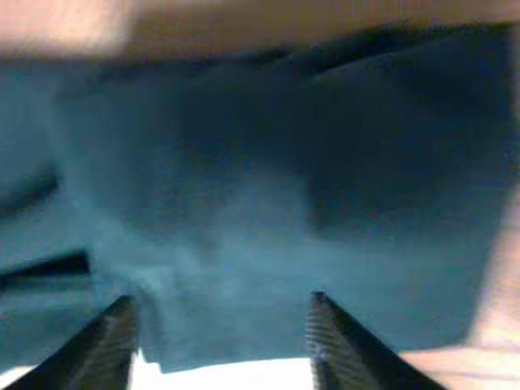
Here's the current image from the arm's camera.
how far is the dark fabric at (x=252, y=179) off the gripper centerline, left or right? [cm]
Right 1.3 centimetres.
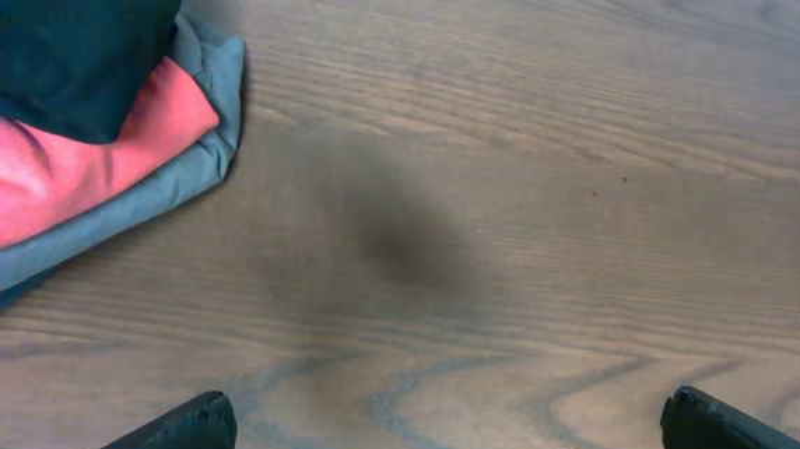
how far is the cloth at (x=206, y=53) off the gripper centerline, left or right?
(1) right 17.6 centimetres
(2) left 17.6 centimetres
(2)
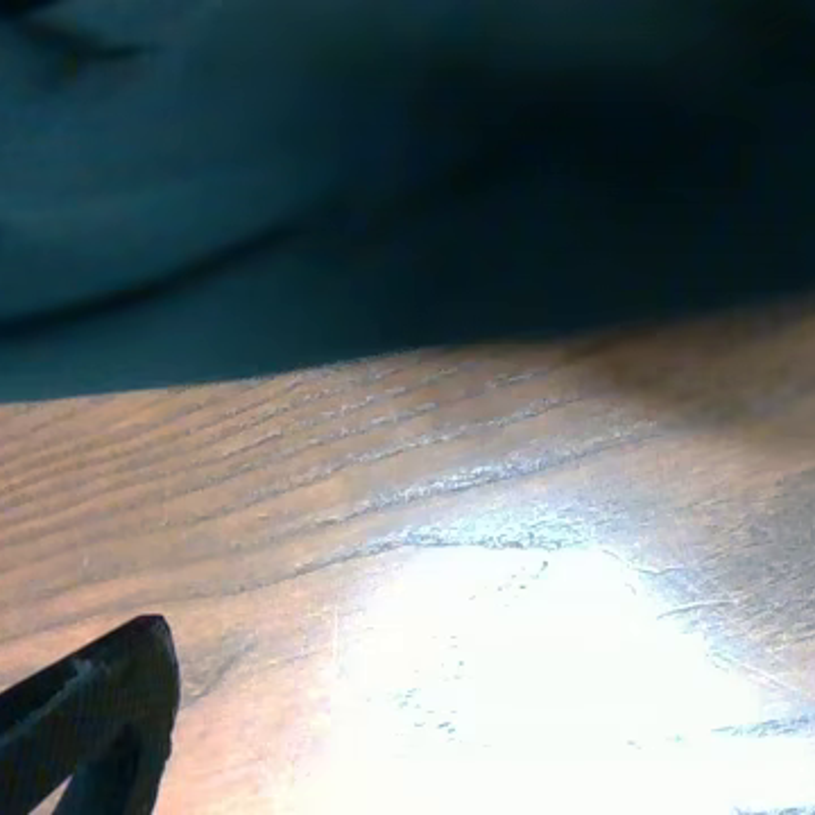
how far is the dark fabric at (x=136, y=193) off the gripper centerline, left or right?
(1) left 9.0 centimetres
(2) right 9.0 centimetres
(1)
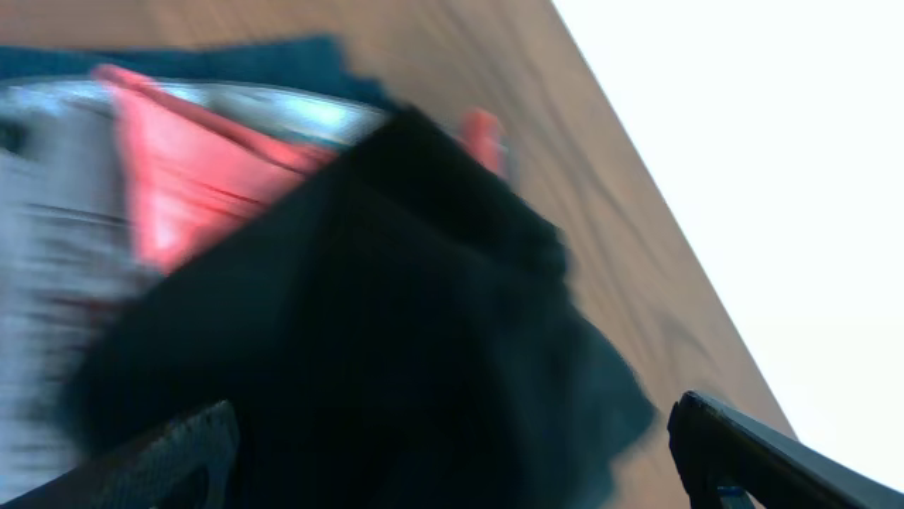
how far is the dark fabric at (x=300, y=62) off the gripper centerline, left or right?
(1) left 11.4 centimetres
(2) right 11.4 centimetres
(1)
